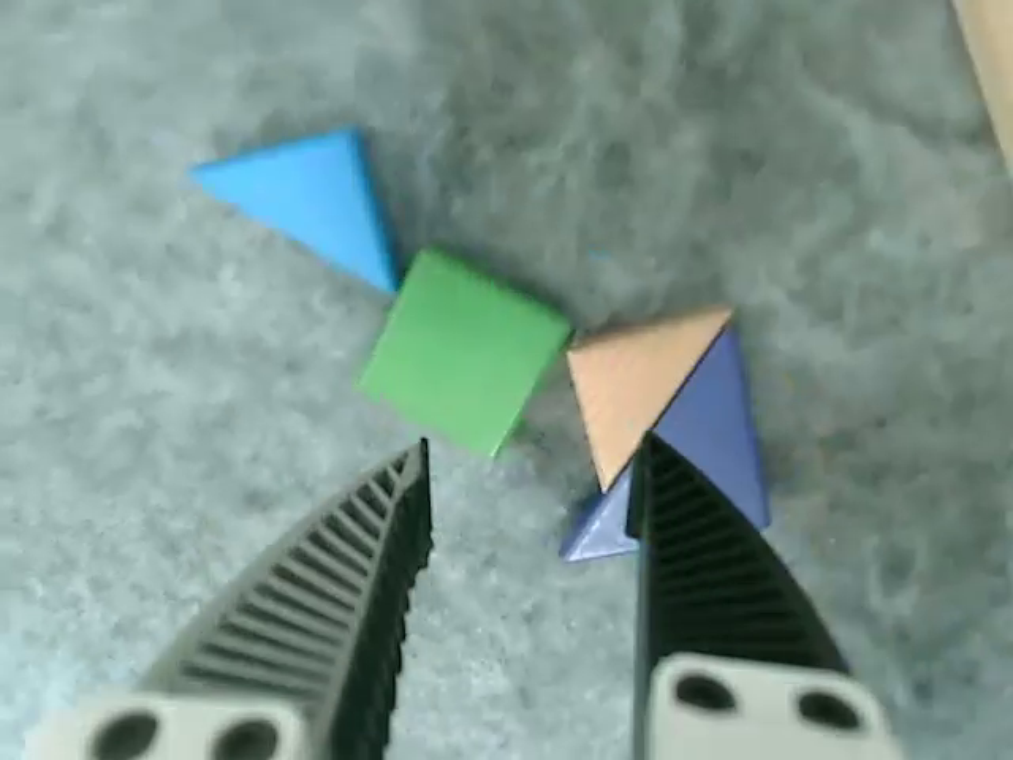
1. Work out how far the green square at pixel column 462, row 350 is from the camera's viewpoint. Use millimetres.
Close to 147 millimetres.
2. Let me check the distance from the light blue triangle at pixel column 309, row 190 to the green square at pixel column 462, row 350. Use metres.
The distance is about 0.043 metres.
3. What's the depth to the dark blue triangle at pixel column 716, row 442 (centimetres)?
15.0 centimetres, roughly.
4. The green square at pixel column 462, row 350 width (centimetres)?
Close to 3.3 centimetres.
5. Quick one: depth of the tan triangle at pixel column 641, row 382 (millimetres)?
Roughly 146 millimetres.
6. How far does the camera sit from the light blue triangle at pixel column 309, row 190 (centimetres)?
Depth: 13.7 centimetres.
